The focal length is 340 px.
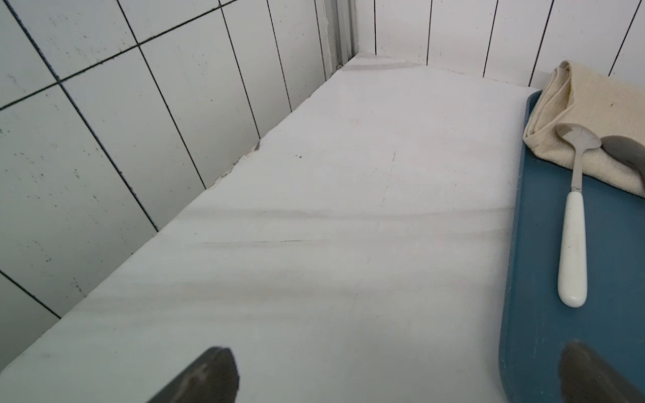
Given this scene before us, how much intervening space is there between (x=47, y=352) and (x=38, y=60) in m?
0.166

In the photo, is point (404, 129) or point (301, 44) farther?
point (301, 44)

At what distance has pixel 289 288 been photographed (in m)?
0.226

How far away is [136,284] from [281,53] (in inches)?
10.73

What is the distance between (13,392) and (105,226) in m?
0.124

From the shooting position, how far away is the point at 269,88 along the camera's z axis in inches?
16.08

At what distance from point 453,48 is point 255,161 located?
28.0 centimetres

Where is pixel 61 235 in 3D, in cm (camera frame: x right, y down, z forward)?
(-18.8, 2.1, 29.4)

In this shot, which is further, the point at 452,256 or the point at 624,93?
the point at 624,93

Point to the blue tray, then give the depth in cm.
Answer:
(622, 333), 17.4 cm

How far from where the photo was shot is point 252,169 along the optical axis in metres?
0.307

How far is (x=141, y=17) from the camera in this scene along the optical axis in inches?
11.03

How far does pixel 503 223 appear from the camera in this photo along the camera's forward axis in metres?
0.230

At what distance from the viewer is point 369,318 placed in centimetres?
20.4

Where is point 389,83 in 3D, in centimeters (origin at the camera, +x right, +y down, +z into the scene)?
(7.9, -12.8, 37.9)

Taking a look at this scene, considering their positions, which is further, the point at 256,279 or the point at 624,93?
the point at 624,93

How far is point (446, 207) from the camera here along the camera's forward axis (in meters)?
0.249

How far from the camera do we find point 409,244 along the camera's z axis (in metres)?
0.233
